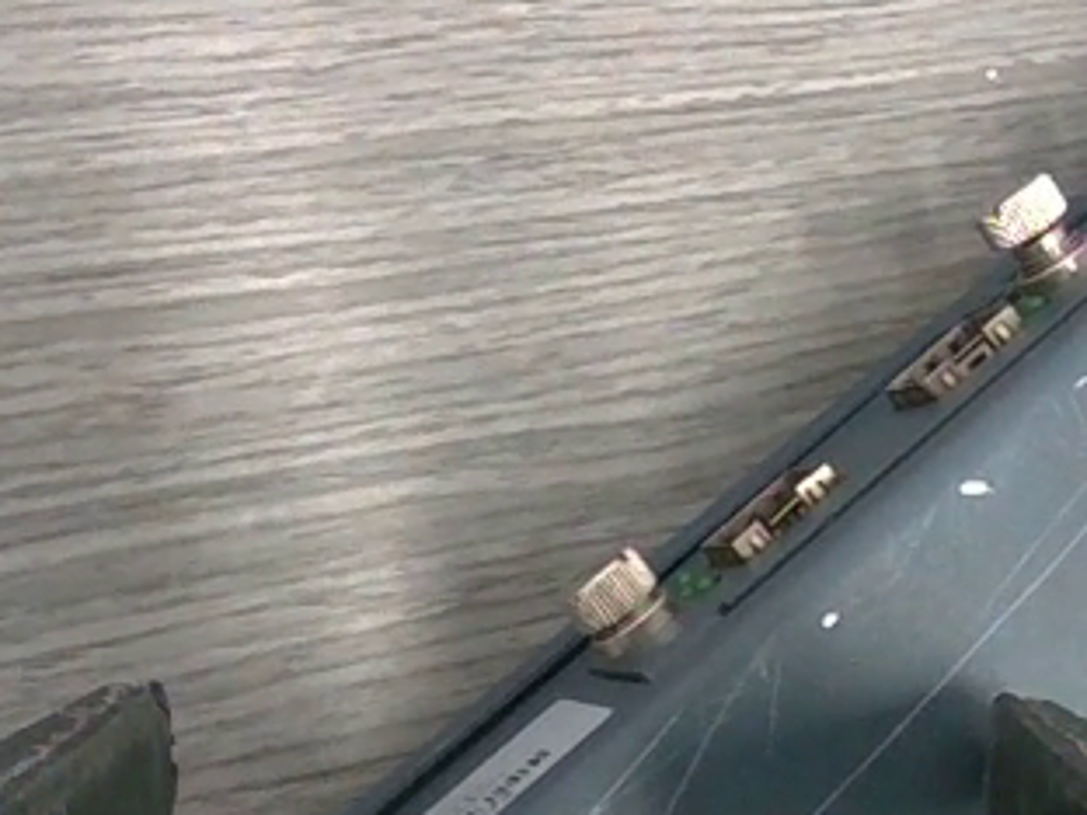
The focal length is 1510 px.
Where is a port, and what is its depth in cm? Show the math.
Position in the image: (799, 489)
Edge pixels: (716, 563), (829, 463)
Apparent span = √((829 - 716)² + (563 - 463)²) = 151 px
Real span ≈ 1.7 cm
Depth = focal length × real span / apparent span = 1510 × 1.7 / 151 = 17.0 cm
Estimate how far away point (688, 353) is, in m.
0.191
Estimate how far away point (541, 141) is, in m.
0.186
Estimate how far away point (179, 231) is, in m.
0.173
